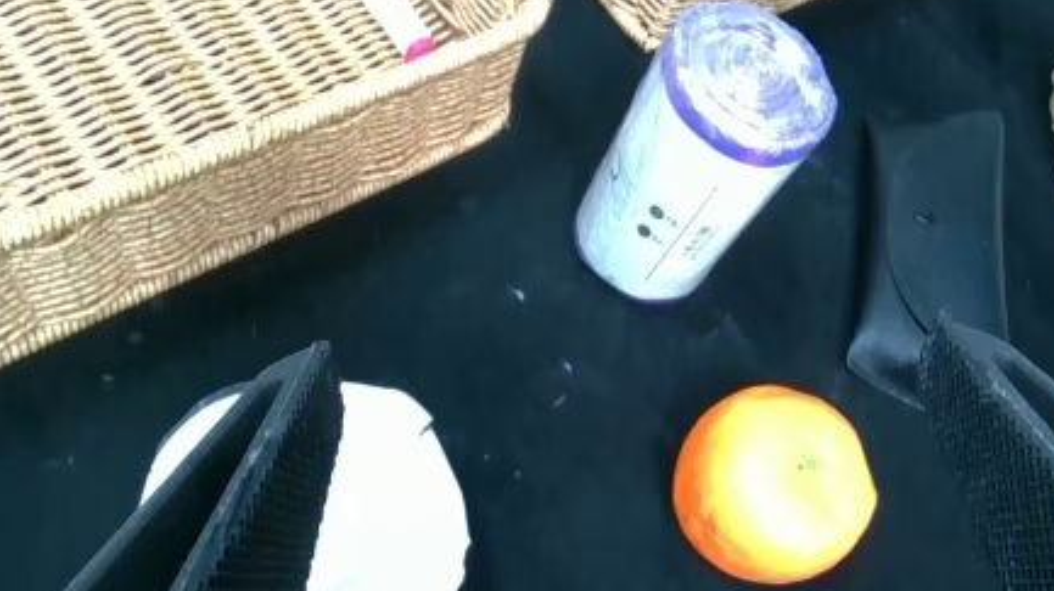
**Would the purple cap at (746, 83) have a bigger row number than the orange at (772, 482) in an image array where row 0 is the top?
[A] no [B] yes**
A

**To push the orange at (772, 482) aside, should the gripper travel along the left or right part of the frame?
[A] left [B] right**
B

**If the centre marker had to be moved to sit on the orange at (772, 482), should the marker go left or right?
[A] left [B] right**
B

